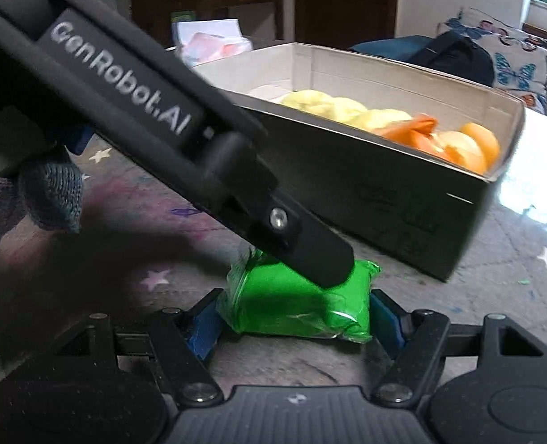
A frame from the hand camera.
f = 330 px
Query: Which lies at a shorter distance from the camera: the spot at pixel [536, 193] or the spot at pixel [430, 268]?
Result: The spot at pixel [430, 268].
Query: i need the depth for the spot at pixel [111, 352]
I need it in centimeters.
Result: 6.9 cm.
Query: Is the camera closer to the spot at pixel [75, 291] than to the spot at pixel [391, 21]? Write 1 for yes and 0 for no.
Result: 1
